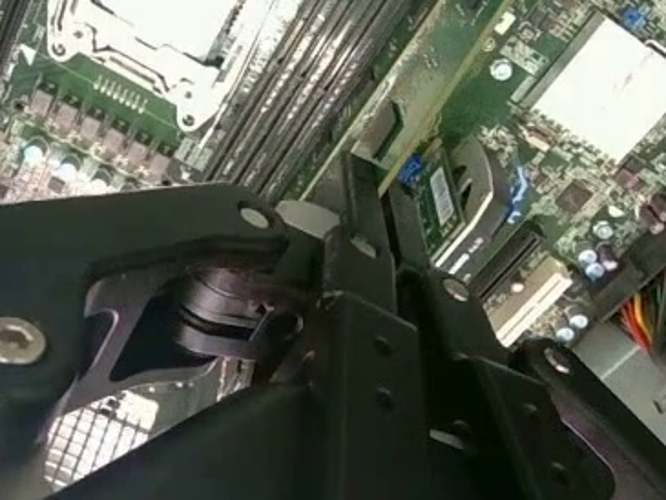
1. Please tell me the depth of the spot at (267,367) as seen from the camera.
4.4 in.
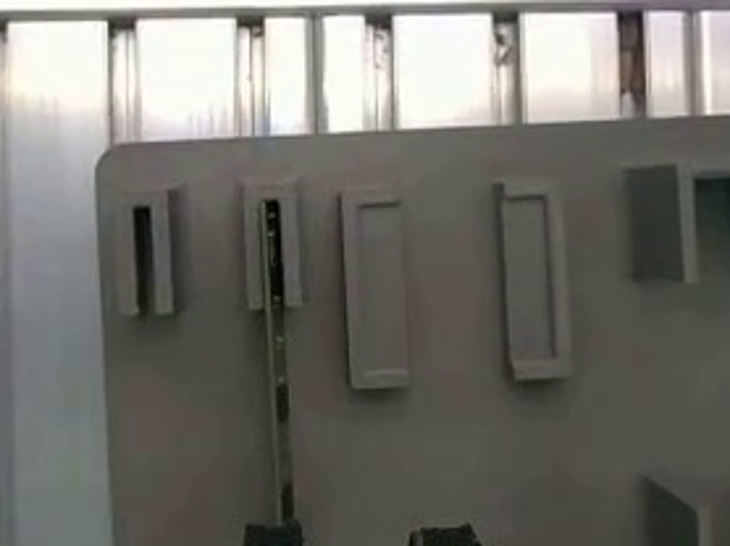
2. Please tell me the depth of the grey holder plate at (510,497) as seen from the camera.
12.7 in.
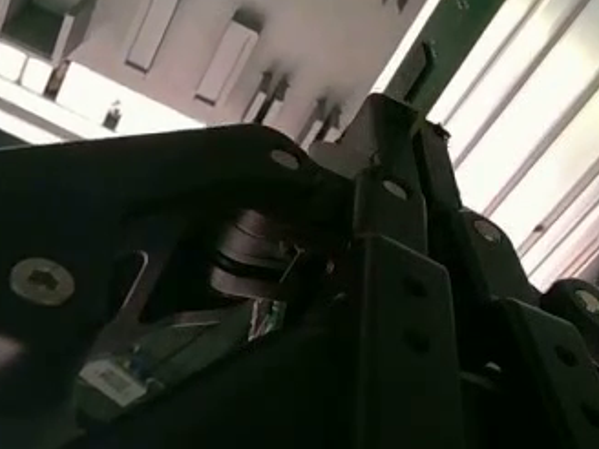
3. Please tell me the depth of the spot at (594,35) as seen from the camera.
15.7 in.
